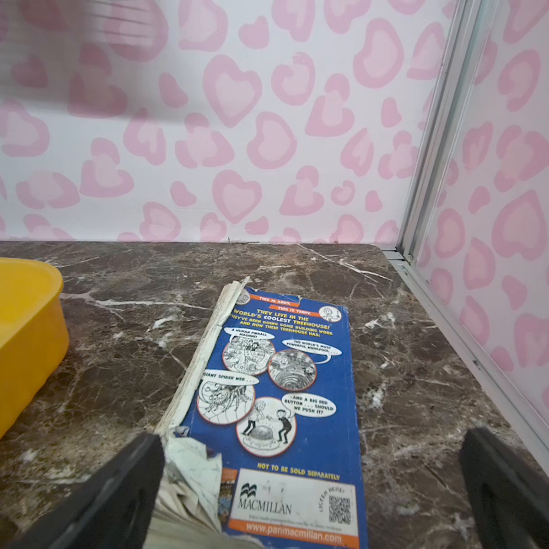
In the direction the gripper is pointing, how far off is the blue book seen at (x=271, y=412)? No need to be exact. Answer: Roughly 8 cm.
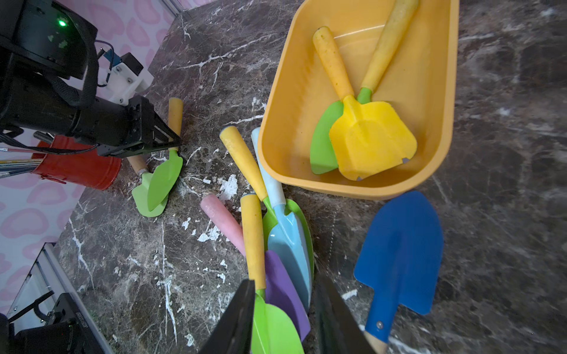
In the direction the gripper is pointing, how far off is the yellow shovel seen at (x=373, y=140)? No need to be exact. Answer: Roughly 14 cm.
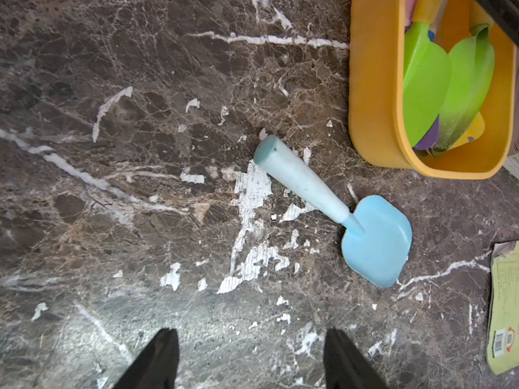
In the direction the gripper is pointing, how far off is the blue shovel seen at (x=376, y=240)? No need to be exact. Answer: Roughly 16 cm.
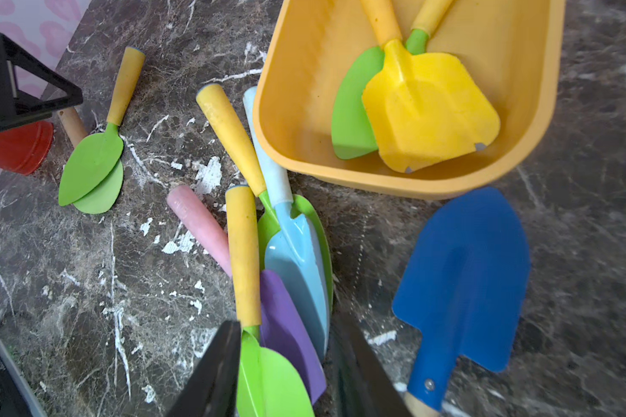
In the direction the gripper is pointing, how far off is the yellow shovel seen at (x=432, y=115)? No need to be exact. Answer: Roughly 13 cm.
